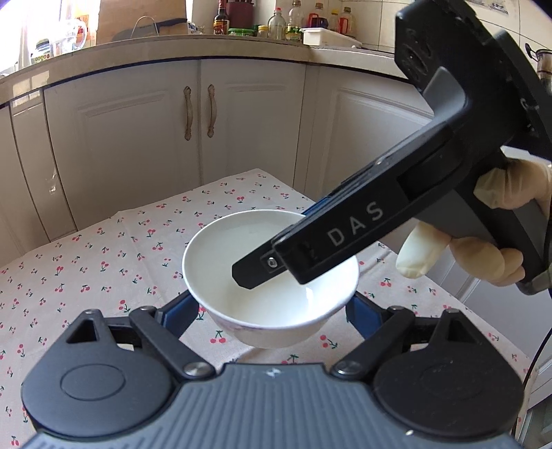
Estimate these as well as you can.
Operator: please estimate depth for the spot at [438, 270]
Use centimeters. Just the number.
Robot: 61.1
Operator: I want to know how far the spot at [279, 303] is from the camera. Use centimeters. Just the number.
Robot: 17.5
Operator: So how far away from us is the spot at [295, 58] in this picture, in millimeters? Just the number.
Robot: 611
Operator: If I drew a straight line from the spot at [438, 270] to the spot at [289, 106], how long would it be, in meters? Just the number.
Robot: 0.673
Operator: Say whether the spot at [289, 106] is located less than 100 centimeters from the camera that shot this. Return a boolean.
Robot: True
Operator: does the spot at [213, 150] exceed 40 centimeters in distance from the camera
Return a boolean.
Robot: True
